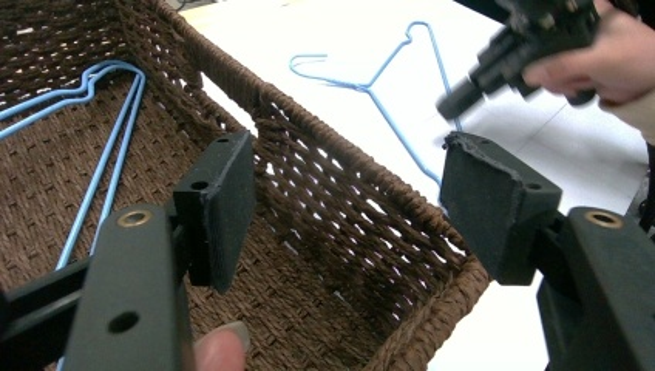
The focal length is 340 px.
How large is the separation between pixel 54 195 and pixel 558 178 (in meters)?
0.45

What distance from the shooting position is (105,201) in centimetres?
25.0

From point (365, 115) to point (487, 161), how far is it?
28.5 centimetres

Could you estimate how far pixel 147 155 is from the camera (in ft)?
0.95

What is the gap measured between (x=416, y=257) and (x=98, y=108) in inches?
12.66

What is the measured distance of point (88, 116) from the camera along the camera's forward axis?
30.8cm

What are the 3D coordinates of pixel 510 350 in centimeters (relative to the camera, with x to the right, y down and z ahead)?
(12.4, 11.1, 22.4)

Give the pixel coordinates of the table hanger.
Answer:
[394, 125]

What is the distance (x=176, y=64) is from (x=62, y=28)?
0.434ft

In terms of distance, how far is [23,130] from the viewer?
0.947ft

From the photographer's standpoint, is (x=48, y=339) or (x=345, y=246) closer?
(x=48, y=339)

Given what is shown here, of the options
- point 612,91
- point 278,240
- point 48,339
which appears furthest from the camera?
point 612,91

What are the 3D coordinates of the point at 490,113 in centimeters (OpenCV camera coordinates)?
(19.2, -8.5, 39.4)

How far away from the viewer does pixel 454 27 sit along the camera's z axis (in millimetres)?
532

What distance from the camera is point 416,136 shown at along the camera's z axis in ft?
1.16

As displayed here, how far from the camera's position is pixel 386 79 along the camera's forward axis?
415mm

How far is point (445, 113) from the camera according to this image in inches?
12.89

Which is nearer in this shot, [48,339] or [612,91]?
[48,339]
